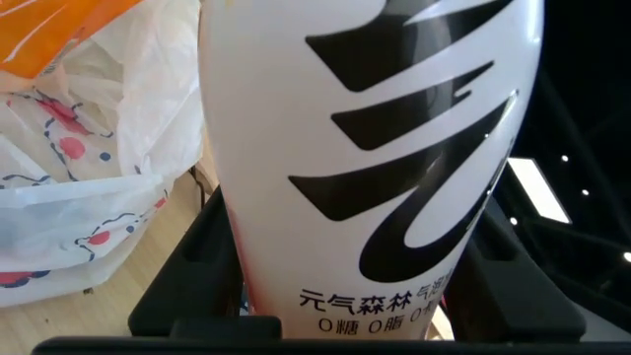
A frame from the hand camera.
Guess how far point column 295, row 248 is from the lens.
Approximately 0.066 meters.

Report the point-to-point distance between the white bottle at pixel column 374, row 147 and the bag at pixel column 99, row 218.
Approximately 0.168 meters.

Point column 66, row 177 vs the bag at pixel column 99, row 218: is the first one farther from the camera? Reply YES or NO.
YES.

